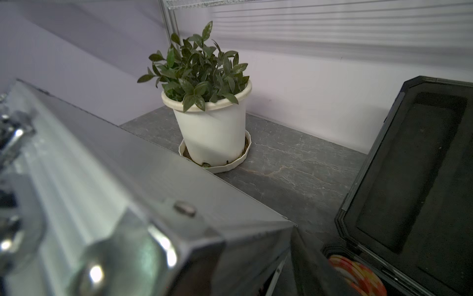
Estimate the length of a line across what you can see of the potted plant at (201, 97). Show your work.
Real span: about 13.9 cm
Endpoints: (175, 116), (246, 66)
Apparent span = sqrt((246 - 175)^2 + (116 - 66)^2) = 87 px
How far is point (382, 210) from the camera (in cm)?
17.6
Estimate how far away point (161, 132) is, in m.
0.464
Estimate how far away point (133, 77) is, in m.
0.552
